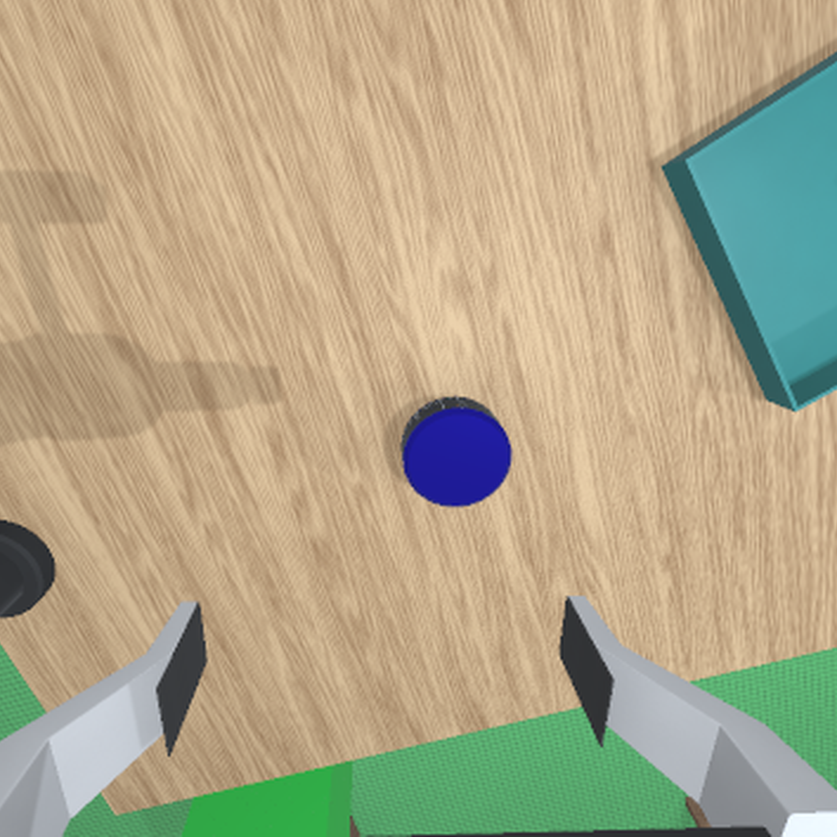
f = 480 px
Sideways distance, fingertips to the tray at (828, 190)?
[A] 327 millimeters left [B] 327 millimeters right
[B]
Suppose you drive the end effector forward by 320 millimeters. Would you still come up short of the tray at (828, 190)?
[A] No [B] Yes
[A]
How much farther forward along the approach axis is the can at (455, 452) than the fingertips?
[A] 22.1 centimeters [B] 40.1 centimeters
[A]
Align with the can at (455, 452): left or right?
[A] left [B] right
[B]
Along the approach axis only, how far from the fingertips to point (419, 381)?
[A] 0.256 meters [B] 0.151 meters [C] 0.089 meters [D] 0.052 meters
[A]
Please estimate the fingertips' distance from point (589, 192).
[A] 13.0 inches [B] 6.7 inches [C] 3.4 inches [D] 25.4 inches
[A]
